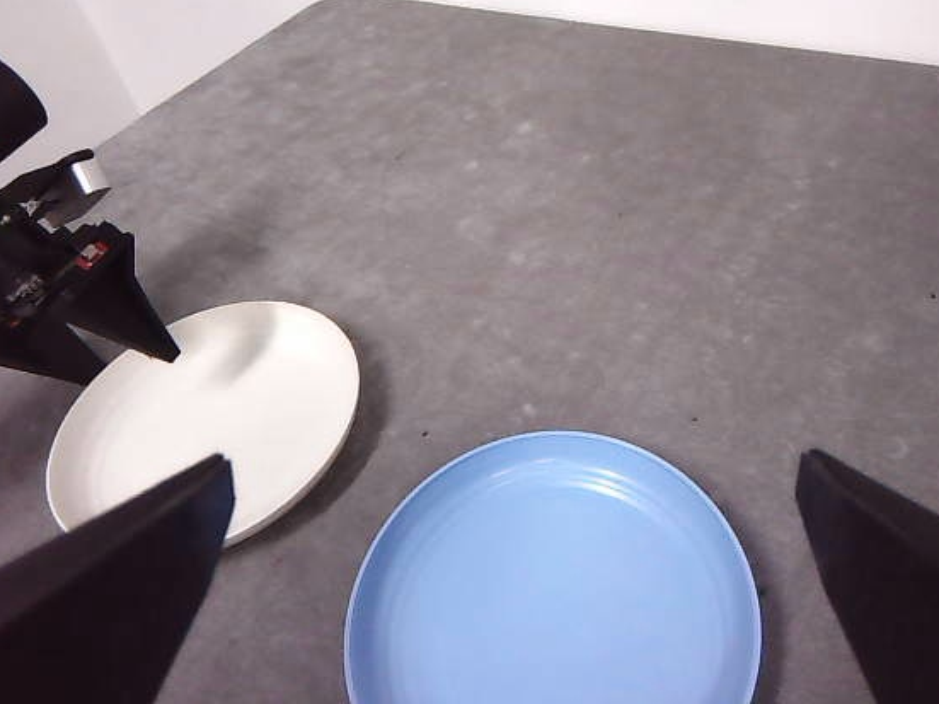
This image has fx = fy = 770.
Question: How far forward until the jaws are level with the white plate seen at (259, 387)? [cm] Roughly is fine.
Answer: About 36cm, forward only.

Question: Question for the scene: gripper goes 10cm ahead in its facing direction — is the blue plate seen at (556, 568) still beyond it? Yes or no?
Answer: yes

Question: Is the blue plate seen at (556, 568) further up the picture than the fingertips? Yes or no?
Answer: No.

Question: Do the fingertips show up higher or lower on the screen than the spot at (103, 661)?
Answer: In the photo, the fingertips appear higher than the spot at (103, 661).

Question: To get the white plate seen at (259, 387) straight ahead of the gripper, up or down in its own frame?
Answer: Shift down.

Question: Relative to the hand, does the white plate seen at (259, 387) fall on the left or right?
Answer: Left for the white plate seen at (259, 387).

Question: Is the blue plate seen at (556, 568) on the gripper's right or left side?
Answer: right

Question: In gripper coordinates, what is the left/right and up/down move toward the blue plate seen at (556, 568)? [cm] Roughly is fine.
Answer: Shift 2cm to the right and 21cm down.

